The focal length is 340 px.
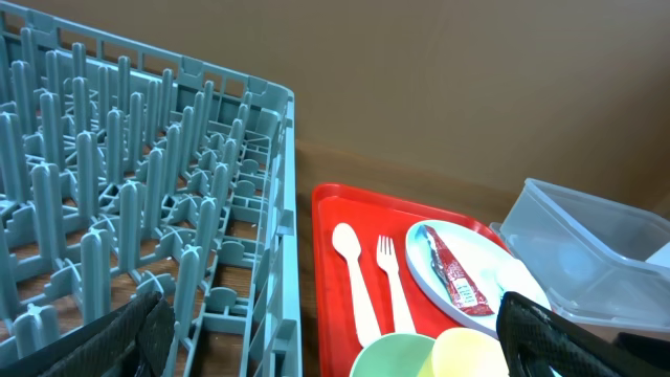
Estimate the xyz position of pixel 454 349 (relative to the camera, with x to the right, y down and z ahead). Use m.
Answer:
(0.073, 0.099, 0.208)

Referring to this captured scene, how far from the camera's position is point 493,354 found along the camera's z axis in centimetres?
21.9

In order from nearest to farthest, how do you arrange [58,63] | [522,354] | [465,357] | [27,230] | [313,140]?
[522,354]
[465,357]
[27,230]
[58,63]
[313,140]

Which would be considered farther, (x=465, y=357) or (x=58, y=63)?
(x=58, y=63)

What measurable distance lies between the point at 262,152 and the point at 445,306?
311 millimetres

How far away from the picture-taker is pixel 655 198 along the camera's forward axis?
838 millimetres

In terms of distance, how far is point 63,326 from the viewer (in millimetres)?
224

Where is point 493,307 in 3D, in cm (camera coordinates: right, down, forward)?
(18.0, 13.6, 38.6)

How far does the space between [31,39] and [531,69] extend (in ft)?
2.444

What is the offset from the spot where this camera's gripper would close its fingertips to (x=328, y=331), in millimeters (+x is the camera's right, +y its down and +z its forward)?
(-6, 88, 194)

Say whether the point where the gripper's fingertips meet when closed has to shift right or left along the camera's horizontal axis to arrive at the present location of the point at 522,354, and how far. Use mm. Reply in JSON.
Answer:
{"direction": "right", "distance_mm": 47}

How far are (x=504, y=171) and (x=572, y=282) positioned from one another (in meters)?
0.340

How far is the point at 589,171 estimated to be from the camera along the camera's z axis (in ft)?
2.492

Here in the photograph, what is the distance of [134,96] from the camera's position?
35.0cm

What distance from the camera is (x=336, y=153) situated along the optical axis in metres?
0.617

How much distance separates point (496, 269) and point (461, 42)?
1.218 feet

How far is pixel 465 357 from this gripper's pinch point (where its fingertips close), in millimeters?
156

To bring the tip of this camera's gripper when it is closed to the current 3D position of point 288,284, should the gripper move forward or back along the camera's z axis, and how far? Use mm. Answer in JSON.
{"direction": "forward", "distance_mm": 95}

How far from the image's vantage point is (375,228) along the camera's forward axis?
448mm

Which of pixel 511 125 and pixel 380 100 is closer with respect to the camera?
pixel 380 100

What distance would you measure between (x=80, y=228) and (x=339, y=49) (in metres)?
0.429

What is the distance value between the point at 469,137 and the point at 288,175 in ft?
1.632

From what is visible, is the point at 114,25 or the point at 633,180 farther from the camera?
the point at 633,180

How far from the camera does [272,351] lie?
17.3 cm

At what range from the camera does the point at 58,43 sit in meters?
0.424

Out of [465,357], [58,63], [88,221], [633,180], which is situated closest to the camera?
[465,357]

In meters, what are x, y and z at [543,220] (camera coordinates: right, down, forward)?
(0.294, 0.045, 0.477)
